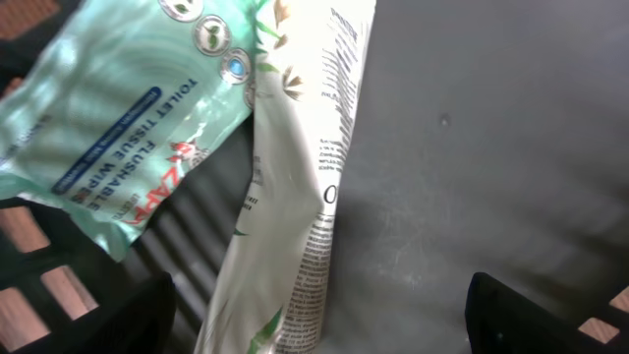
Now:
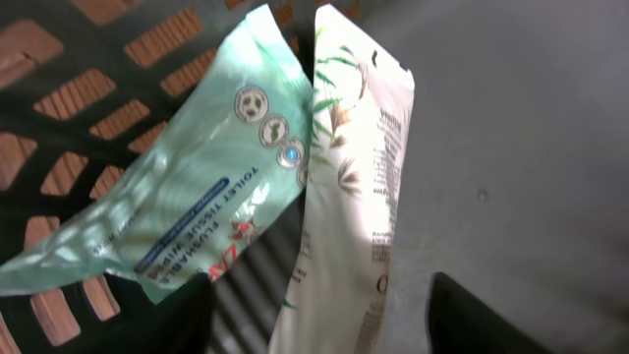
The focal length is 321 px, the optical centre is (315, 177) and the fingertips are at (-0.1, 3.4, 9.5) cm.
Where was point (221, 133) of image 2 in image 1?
[145, 29]
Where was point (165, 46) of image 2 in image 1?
out of view
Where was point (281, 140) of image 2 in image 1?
[222, 48]
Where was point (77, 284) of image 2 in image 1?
out of view
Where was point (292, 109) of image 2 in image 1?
[234, 11]
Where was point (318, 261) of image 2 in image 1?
[268, 185]
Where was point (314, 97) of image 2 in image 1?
out of view
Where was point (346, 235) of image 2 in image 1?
[293, 148]
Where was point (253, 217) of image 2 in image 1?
[194, 138]
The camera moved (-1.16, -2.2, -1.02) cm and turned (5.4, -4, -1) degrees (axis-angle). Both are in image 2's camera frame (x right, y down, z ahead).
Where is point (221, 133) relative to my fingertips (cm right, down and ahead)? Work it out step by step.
Same point in image 1: (145, 29)
Lens distortion: small
With the camera's turn undone = (145, 29) rotated by (-5.4, 4, 1) degrees = (180, 66)
Parallax in y = 66 − 133 = -67 px
Pixels from centre = 66 − 177 = -111 px
Depth = (focal length × move down − pixels from centre × move ahead) / parallax = (321 × (-2.2) − (-111) × (-1.02)) / (-67) = (-706.2 − 113.22) / (-67) = -819.42 / (-67) = 12.2 cm
Right of the camera = (x − centre x) × depth / focal length = (221 − 315) × 12.2 / 321 = -3.6 cm
Down from the camera = (y − centre y) × depth / focal length = (133 − 177) × 12.2 / 321 = -1.7 cm
From the fingertips = (right, down, depth) − fingertips = (-3.6, -1.7, 12.2) − (-0.1, 3.4, 9.5) = (-3.5, -5.1, 2.7) cm
Is that point where the fingertips would close? no
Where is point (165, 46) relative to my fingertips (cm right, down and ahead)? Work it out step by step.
Same point in image 1: out of view, so can't triangulate
Depth by eye ≈ 10.8 cm
Right of the camera = (x − centre x) × depth / focal length = (165 − 315) × 10.8 / 321 = -5.0 cm
Down from the camera = (y − centre y) × depth / focal length = (46 − 177) × 10.8 / 321 = -4.4 cm
From the fingertips = (right, down, depth) − fingertips = (-5.0, -4.4, 10.8) − (-0.1, 3.4, 9.5) = (-4.9, -7.8, 1.3) cm
Is that point where the fingertips would close? no
